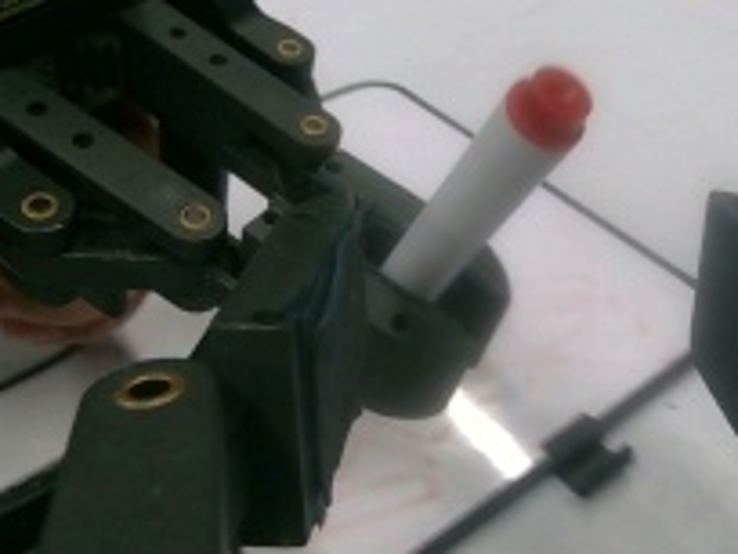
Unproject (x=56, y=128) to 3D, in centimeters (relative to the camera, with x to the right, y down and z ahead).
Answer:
(-4.9, -2.4, 13.1)

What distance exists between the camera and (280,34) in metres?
0.157

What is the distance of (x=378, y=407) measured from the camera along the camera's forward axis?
0.135 metres

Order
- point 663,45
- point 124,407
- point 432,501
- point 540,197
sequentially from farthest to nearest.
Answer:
point 663,45
point 540,197
point 432,501
point 124,407

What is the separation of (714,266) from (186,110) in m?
0.105

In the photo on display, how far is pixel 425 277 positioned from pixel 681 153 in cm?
21.8

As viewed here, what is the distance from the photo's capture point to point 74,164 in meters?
0.127

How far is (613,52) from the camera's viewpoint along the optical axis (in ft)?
1.209

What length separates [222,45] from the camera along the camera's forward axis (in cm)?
15.1

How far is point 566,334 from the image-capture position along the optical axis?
0.237 meters

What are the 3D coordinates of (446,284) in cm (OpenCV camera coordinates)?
(1.3, 0.1, 12.8)

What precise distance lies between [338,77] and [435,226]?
271 millimetres

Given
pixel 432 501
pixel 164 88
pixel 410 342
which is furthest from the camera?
pixel 432 501

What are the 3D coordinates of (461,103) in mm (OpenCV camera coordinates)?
(42, -78, 349)

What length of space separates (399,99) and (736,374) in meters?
0.279

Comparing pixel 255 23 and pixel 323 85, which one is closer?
pixel 255 23

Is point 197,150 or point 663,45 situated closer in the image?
point 197,150

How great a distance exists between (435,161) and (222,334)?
0.248 m

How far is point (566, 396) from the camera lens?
0.220 m

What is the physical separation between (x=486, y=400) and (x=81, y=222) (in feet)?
0.427

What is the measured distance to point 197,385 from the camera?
0.232 feet

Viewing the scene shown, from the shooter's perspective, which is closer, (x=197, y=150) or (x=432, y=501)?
(x=197, y=150)

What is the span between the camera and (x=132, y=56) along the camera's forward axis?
0.155 meters
